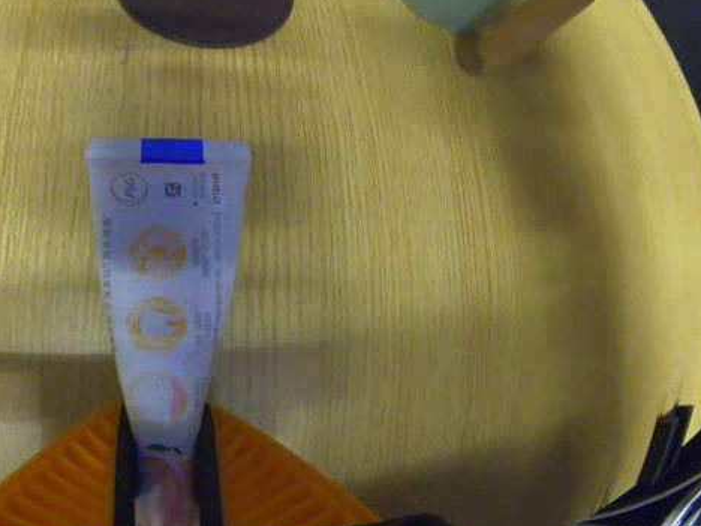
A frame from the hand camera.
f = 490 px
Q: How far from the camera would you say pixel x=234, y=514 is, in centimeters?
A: Looks like 9.3 centimeters.
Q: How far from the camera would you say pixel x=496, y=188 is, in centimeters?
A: Looks like 26.2 centimeters.
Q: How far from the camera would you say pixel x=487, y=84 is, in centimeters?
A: Looks like 27.7 centimeters.
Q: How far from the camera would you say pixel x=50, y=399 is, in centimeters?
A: Looks like 15.2 centimeters.
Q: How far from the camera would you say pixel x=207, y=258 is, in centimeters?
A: Looks like 10.1 centimeters.
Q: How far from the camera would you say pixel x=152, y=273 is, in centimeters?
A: Looks like 9.8 centimeters.
